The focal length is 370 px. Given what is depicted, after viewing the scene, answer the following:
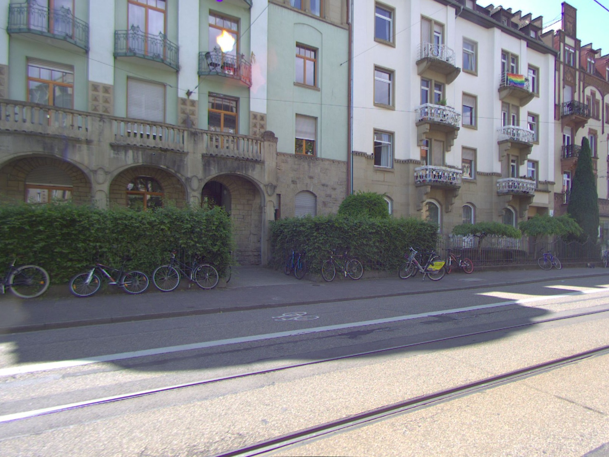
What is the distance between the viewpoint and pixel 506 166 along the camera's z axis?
26.3m

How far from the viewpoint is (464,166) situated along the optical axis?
89.1 ft

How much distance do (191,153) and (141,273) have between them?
19.7 ft

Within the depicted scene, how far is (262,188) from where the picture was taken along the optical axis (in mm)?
15676

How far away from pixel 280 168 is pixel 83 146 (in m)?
8.26

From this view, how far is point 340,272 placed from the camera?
12638mm

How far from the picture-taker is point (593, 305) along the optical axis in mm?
8056

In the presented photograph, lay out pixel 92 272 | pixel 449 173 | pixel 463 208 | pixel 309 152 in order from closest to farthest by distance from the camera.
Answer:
pixel 92 272 → pixel 309 152 → pixel 449 173 → pixel 463 208

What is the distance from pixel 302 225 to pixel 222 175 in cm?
526

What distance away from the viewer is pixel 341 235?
41.7 feet

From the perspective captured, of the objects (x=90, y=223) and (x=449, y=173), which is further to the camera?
(x=449, y=173)

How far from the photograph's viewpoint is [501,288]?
11.0 m

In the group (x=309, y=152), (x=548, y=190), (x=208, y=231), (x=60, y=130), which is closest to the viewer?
(x=208, y=231)

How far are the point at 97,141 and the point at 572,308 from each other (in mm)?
14297

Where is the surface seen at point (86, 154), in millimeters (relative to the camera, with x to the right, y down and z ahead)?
(-7188, -2359, 12671)

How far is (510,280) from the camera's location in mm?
12965

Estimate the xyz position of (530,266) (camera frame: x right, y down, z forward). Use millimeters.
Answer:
(10837, 1757, 17531)

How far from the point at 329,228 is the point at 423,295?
406cm

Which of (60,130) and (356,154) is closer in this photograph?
(60,130)

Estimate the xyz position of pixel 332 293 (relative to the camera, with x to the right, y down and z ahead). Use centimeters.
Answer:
(74, 161, 965)

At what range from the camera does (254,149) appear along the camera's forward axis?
1709 cm

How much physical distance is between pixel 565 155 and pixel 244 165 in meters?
27.8

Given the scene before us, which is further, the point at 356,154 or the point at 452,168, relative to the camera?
the point at 452,168
